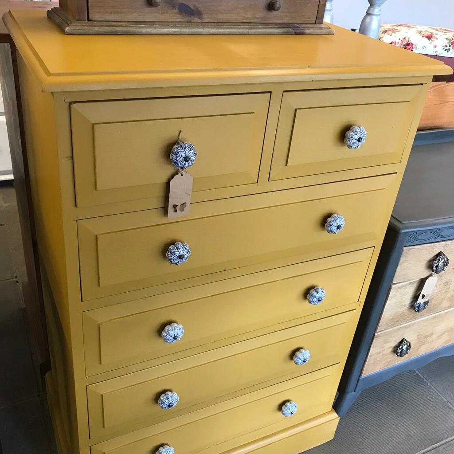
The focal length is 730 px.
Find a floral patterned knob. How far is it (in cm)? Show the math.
Position in the image: (183, 155)
Opposite edges: (177, 168), (188, 142)
Size in the image = √((188 - 177)² + (168 - 142)²) = 28 px
Physical size ≈ 4.5 cm
Distance = focal length × physical size / size in the image = 730 × 4.5 / 28 = 117.3 cm
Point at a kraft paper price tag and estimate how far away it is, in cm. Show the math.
Position in the image: (180, 195)
Opposite edges: (175, 217), (184, 171)
Size in the image = √((184 - 175)² + (217 - 171)²) = 47 px
Physical size ≈ 7.6 cm
Distance = focal length × physical size / size in the image = 730 × 7.6 / 47 = 118.0 cm
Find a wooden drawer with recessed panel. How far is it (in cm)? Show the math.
Position in the image: (227, 236)
Opposite edges: (81, 263), (390, 204)
Size in the image = √((390 - 81)² + (263 - 204)²) = 315 px
Physical size ≈ 56.6 cm
Distance = focal length × physical size / size in the image = 730 × 56.6 / 315 = 131.2 cm
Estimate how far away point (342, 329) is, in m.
1.635
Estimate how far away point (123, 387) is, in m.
1.386
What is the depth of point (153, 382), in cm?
141.8
